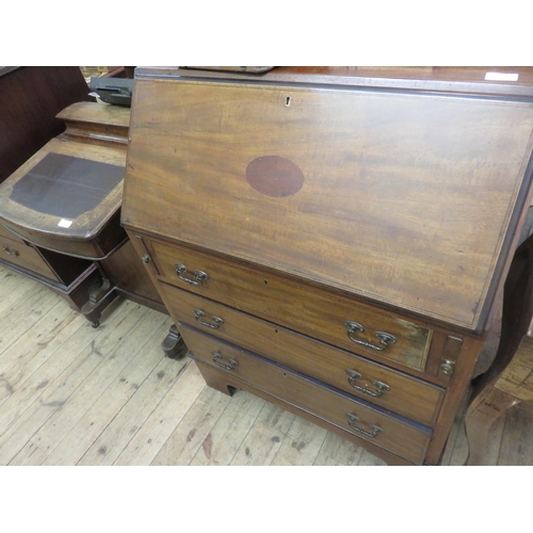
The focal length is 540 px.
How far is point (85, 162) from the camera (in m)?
1.70
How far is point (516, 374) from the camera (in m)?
1.05
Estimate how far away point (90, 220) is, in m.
1.49
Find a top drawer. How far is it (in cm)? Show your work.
Pixel: (296, 305)
Endpoints: (156, 256), (426, 352)
Size in the image = √((426 - 156)² + (352 - 256)²) = 287 px
Actual size ≈ 61.2 cm
Distance from the camera = focal length × actual size / size in the image = 540 × 61.2 / 287 = 115.1 cm
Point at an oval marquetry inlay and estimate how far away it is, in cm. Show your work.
Pixel: (274, 176)
Endpoints: (246, 171), (303, 181)
Size in the image = √((303 - 246)² + (181 - 171)²) = 58 px
Actual size ≈ 11.5 cm
Distance from the camera = focal length × actual size / size in the image = 540 × 11.5 / 58 = 107.1 cm
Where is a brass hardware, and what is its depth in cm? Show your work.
Pixel: (360, 328)
Endpoints: (344, 325), (393, 343)
Size in the image = √((393 - 344)² + (343 - 325)²) = 52 px
Actual size ≈ 10.3 cm
Distance from the camera = focal length × actual size / size in the image = 540 × 10.3 / 52 = 107.0 cm
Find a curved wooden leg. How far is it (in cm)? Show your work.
Pixel: (484, 420)
Endpoints: (467, 465), (498, 389)
Size in the image = √((498 - 467)² + (465 - 389)²) = 82 px
Actual size ≈ 18.3 cm
Distance from the camera = focal length × actual size / size in the image = 540 × 18.3 / 82 = 120.5 cm
